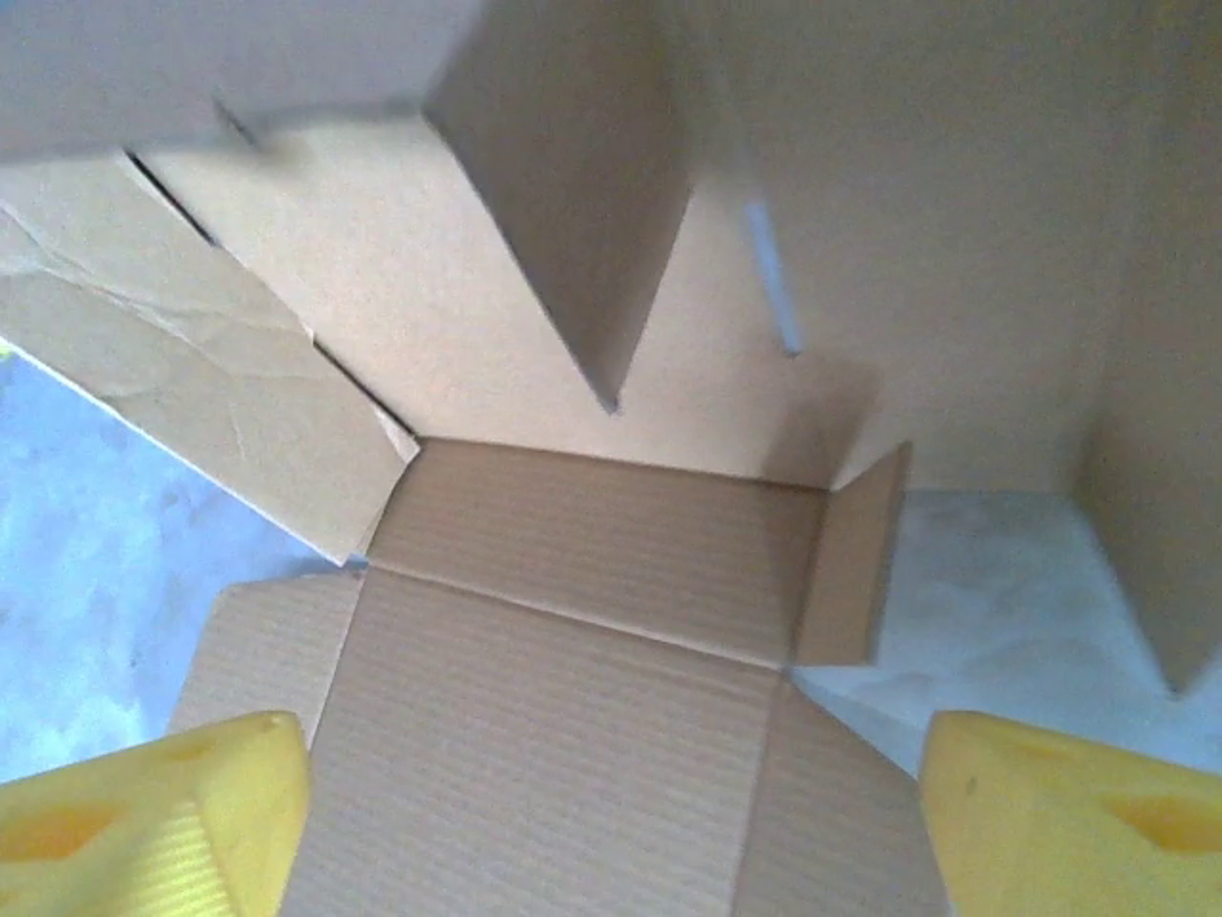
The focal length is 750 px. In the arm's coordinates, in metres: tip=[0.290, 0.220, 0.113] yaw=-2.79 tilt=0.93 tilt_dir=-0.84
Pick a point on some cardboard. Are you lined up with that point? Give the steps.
Cardboard: at (566, 726)
Where the gripper would land, going straight down: (806, 759)
Gap right in the picture ~ -0.066 m
Gap up in the picture ~ 0.010 m
Picture right, in the arm's axes = (cos(yaw), sin(yaw)) = (cos(-2.79), sin(-2.79)) = (-0.939, -0.344)
Picture up, in the arm's axes = (-sin(yaw), cos(yaw)) = (0.344, -0.939)
Move = gap right * picture right + gap up * picture up = -0.066 * (-0.939, -0.344) + 0.010 * (0.344, -0.939) = (0.065, 0.013) m
Goal = tip + move = (0.290, 0.220) + (0.065, 0.013) = (0.355, 0.233) m
Distance to move = sqrt(0.065**2 + 0.013**2) = 0.066 m
Lined up (within 0.02 m)? 0.066 >= 0.02, so no
